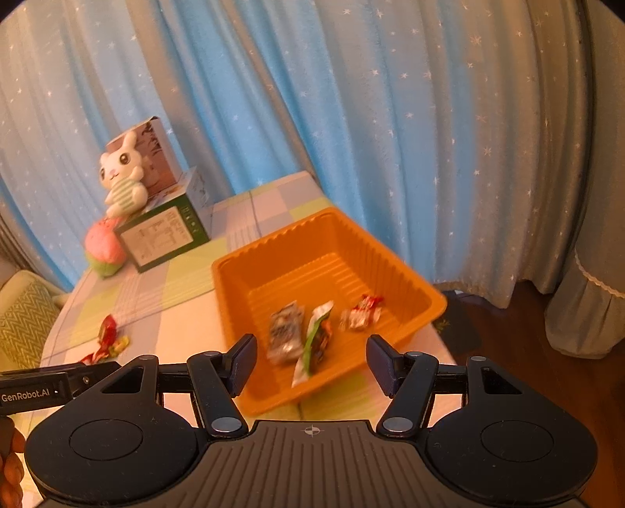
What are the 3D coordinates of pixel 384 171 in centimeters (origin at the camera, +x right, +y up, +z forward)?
(22.3, 29.8, 83.5)

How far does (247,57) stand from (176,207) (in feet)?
1.422

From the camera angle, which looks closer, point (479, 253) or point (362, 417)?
point (362, 417)

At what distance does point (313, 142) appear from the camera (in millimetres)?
808

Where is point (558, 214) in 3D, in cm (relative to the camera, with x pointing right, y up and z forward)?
(96.6, 21.7, 82.6)

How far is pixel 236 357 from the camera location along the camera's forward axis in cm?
10.3

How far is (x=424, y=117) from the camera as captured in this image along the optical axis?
74.1 cm

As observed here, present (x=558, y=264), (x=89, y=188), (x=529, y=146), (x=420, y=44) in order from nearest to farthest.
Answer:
(x=420, y=44) → (x=529, y=146) → (x=89, y=188) → (x=558, y=264)

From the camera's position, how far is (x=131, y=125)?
742 millimetres

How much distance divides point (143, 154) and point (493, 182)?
41.82 inches

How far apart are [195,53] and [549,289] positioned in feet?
5.408

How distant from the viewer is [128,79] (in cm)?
65.1

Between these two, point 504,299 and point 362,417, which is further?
point 504,299

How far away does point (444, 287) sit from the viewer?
1224 millimetres

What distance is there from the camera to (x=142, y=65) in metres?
0.627

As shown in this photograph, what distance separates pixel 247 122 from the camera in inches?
31.95

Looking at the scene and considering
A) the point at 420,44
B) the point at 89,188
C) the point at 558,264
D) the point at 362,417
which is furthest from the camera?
the point at 558,264

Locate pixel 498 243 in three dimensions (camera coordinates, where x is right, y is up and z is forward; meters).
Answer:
(0.722, 0.103, 0.963)

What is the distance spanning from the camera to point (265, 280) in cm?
46.2

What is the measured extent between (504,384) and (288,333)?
11.22 inches

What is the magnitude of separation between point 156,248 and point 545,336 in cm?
143.1

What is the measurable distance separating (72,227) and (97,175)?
1.344 feet

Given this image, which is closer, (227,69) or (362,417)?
(362,417)
